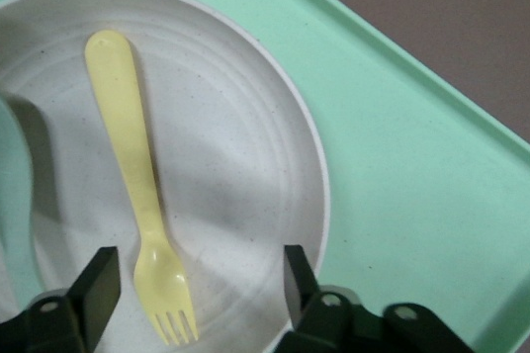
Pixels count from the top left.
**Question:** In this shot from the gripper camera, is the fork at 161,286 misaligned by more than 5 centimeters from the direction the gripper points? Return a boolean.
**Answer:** False

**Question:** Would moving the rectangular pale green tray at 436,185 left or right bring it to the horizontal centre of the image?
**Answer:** Left.

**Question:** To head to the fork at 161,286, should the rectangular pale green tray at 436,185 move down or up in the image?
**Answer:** Down.

